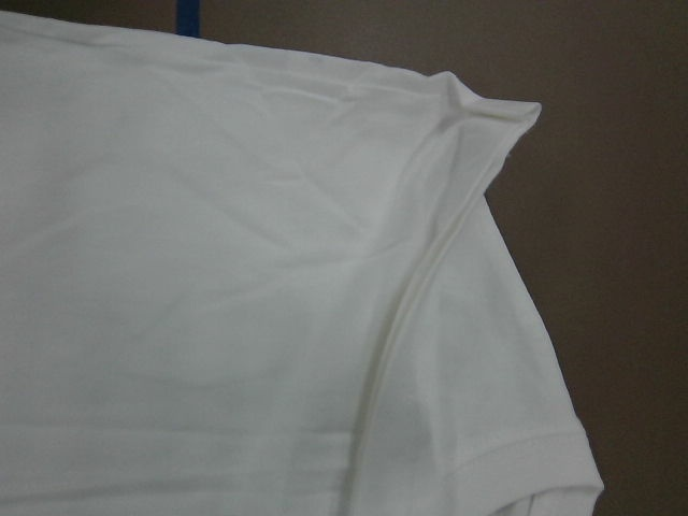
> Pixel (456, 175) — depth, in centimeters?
The camera is 23.8 cm from pixel (456, 175).
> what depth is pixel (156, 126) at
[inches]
About 8.2 in.
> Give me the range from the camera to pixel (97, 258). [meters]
The camera is 0.188 m from pixel (97, 258).
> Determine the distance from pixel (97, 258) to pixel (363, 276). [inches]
Close to 4.1 in.
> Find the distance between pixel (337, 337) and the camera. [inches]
The depth is 7.9 in.
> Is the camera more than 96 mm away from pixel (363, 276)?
yes
